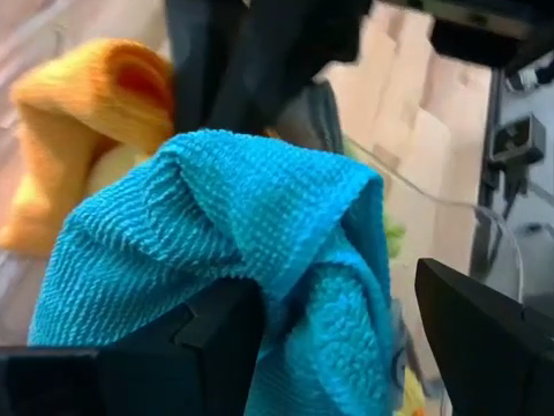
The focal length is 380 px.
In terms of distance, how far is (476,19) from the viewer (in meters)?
0.11

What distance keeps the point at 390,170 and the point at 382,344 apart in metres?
0.26

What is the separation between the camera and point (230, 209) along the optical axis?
9.0 centimetres

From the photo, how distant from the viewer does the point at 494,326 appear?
65mm

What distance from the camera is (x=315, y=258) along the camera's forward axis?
0.09m

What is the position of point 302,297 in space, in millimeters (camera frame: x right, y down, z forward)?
(7, 22, 91)

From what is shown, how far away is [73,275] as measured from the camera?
99 millimetres

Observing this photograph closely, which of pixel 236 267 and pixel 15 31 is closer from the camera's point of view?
pixel 236 267

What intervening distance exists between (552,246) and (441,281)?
6.876 ft

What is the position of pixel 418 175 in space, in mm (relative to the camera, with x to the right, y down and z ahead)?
(135, -31, 345)

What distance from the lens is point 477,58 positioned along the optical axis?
0.12m

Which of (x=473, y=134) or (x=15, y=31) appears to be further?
(x=473, y=134)

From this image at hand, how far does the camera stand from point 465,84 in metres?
0.41

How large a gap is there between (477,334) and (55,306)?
0.10 m

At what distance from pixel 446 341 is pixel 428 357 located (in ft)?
0.82

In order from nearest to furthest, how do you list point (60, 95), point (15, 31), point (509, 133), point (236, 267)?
1. point (236, 267)
2. point (60, 95)
3. point (15, 31)
4. point (509, 133)

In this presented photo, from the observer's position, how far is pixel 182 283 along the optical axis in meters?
0.10

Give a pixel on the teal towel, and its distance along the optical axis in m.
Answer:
[221, 231], 0.093 m
